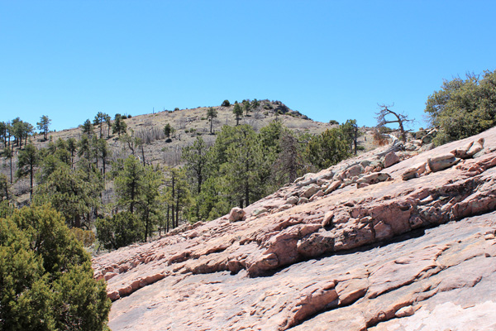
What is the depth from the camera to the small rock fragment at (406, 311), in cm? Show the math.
Opposite edges: (394, 314), (414, 309)
Real size parallel to the image plane ~ 35.9 cm
Size in the image = sqrt((414 - 394)**2 + (314 - 309)**2) = 21 px
Focal length ~ 350 px
Depth = focal length * real size / size in the image = 350 * 35.9 / 21 = 598.3 cm
